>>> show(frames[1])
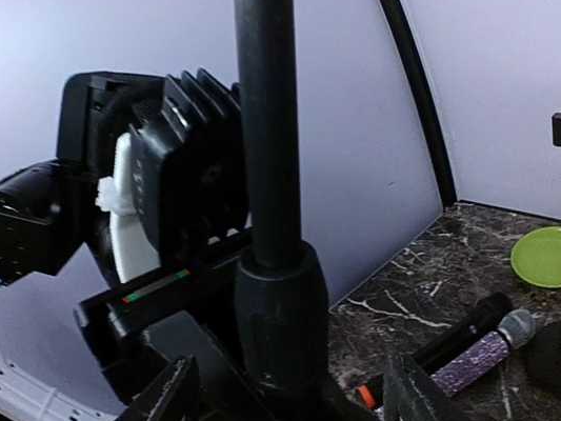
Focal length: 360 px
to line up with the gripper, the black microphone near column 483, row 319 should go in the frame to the left.
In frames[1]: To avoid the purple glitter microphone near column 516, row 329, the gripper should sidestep left.
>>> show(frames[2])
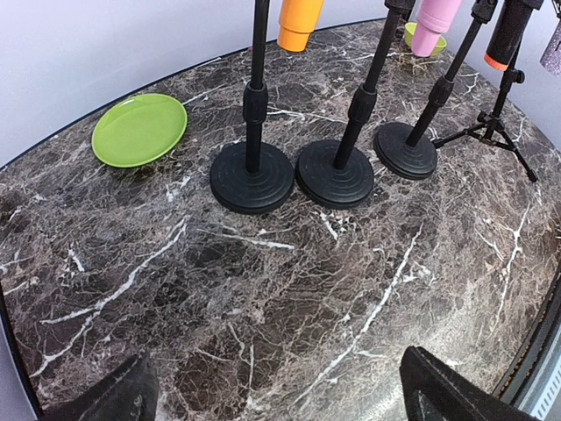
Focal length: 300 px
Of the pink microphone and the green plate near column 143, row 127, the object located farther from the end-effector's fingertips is the green plate.
